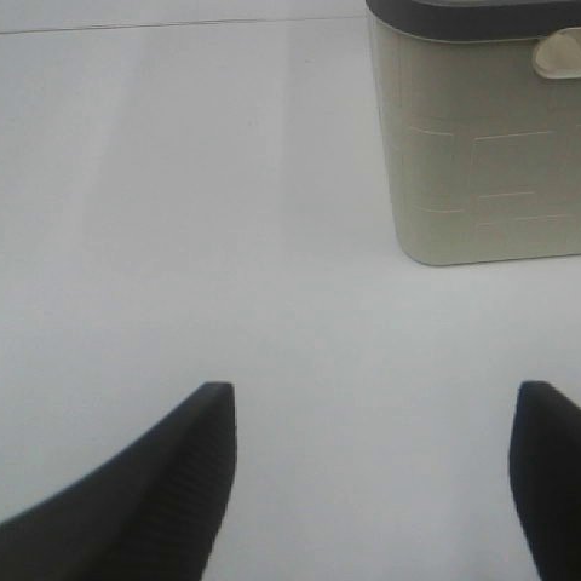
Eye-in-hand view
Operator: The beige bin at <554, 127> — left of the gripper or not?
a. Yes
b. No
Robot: b.
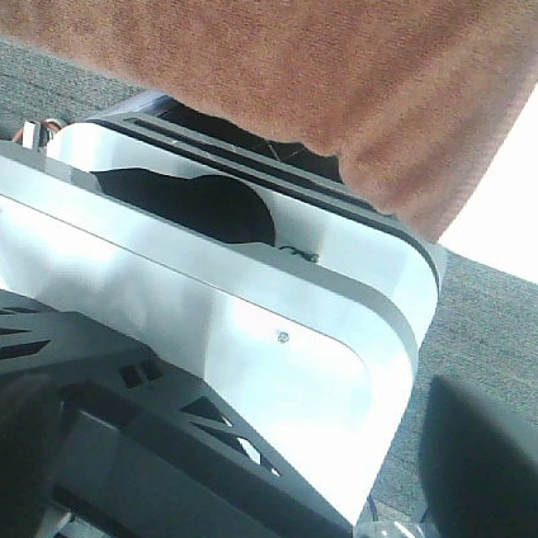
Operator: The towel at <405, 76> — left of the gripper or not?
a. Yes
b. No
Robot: b.
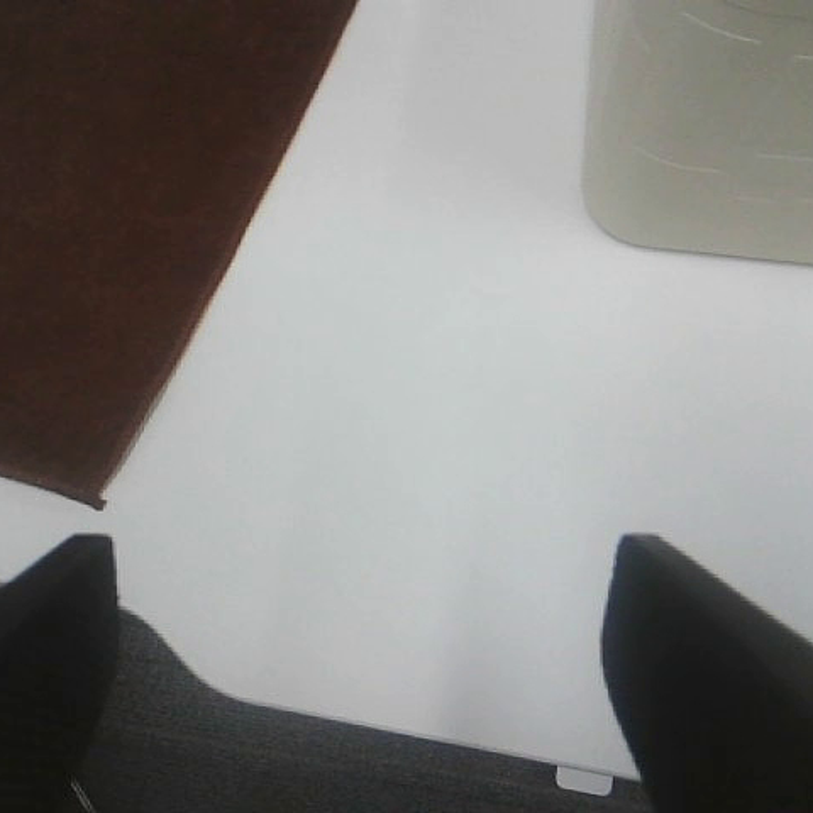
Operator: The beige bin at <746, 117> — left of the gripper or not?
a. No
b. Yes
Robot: a.
